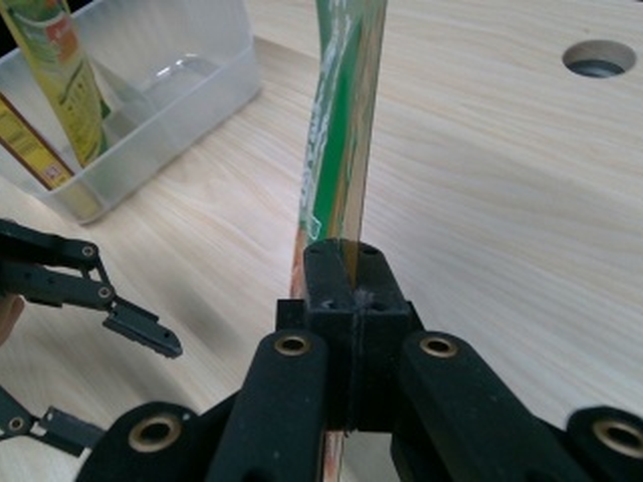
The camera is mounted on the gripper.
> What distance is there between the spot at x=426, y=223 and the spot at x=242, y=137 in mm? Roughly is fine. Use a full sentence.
A string stretched from the spot at x=426, y=223 to the spot at x=242, y=137 would measure 183mm.
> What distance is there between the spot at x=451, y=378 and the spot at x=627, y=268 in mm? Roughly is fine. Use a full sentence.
A string stretched from the spot at x=451, y=378 to the spot at x=627, y=268 would measure 244mm.
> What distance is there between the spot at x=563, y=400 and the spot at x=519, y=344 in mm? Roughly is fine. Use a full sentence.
A string stretched from the spot at x=563, y=400 to the spot at x=519, y=344 would measure 33mm.
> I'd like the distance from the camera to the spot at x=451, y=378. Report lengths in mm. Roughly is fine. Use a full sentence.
The distance between the camera and the spot at x=451, y=378 comes out to 64mm.
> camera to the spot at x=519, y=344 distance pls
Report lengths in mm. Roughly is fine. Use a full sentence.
The camera sees the spot at x=519, y=344 at a depth of 240mm.
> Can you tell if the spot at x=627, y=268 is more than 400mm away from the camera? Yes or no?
no
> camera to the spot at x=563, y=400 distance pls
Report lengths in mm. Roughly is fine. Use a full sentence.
Measured from the camera, the spot at x=563, y=400 is 221mm away.
